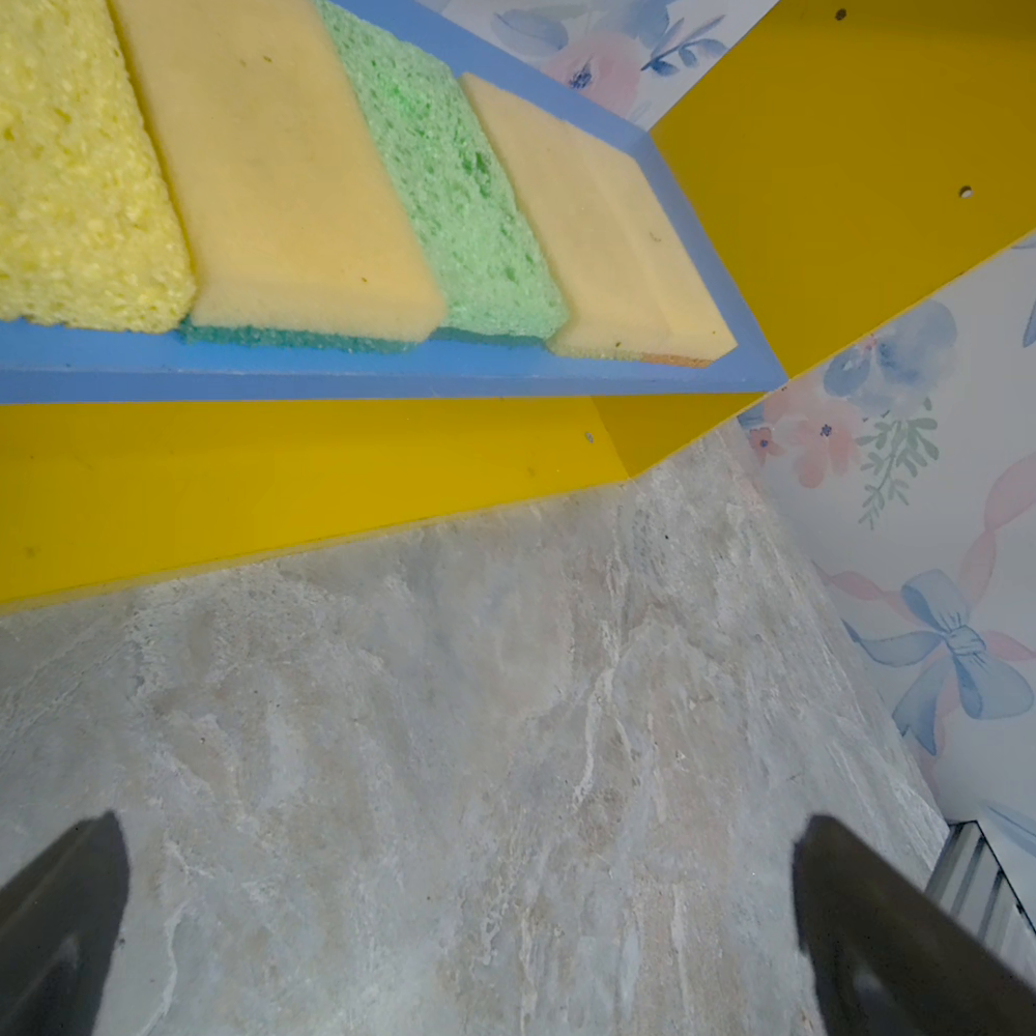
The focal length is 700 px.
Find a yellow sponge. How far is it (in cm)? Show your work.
Position in the image: (635, 294)
Edges: (508, 92), (651, 360)
Span in pixels = sqrt((651 - 508)^2 + (360 - 92)^2) = 304 px
Physical span: about 12.5 cm
Distance = focal length * physical span / span in pixels = 700 * 12.5 / 304 = 28.8 cm
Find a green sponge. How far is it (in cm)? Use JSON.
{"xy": [449, 177], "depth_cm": 23.5}
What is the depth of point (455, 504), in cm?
39.5
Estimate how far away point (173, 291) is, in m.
0.144
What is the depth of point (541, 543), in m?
0.449
